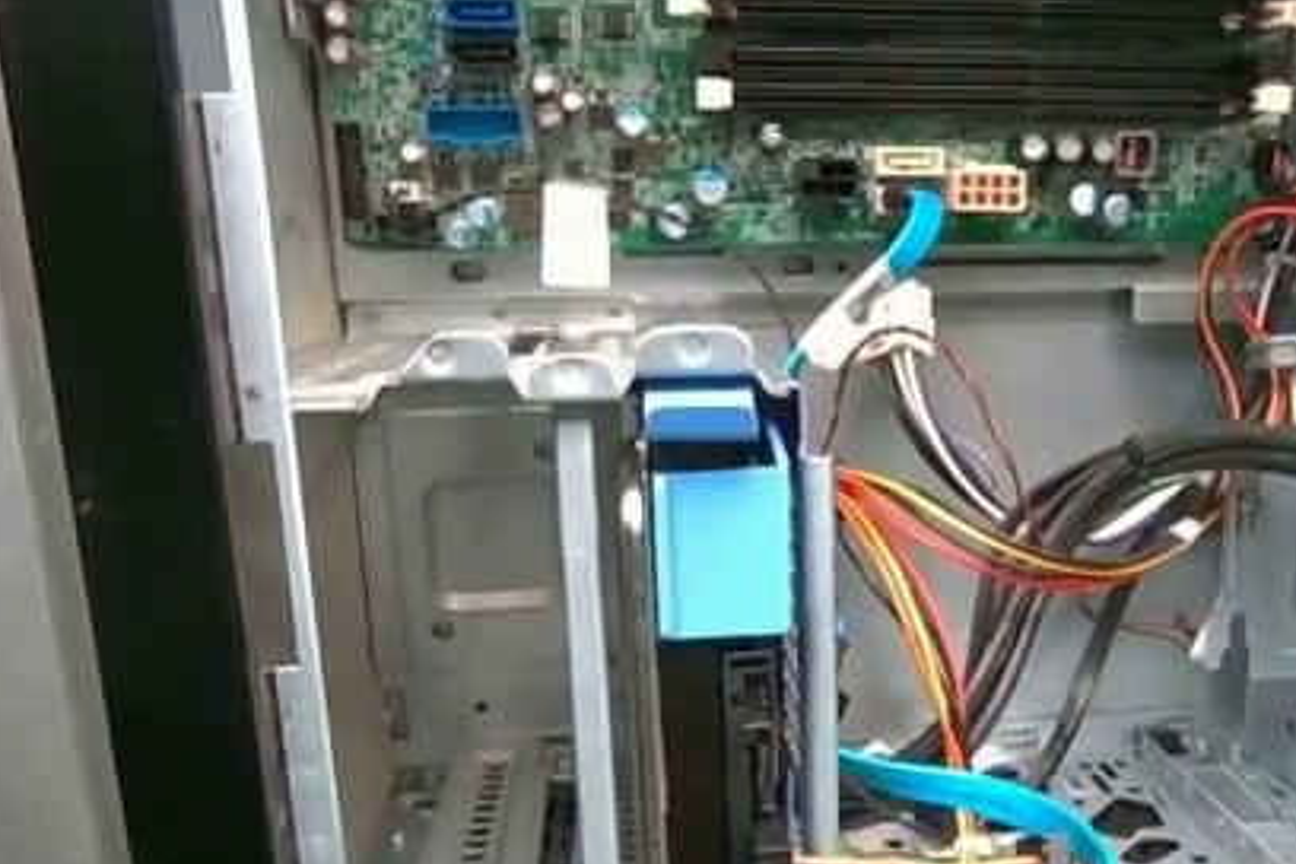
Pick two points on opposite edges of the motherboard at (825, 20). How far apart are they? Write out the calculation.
Real span ≈ 23.6 cm
Edge pixels: (312, 20), (1291, 20)
Span in pixels = 1291 - 312 = 979 px
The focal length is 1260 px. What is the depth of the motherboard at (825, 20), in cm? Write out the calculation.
Distance = focal length * real span / span in pixels = 1260 * 23.6 / 979 = 30.4 cm
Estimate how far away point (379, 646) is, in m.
0.343
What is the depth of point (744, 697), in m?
0.205
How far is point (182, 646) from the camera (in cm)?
16.8
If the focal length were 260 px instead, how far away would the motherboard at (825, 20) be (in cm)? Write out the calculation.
Distance = focal length * real span / span in pixels = 260 * 23.6 / 979 = 6.3 cm
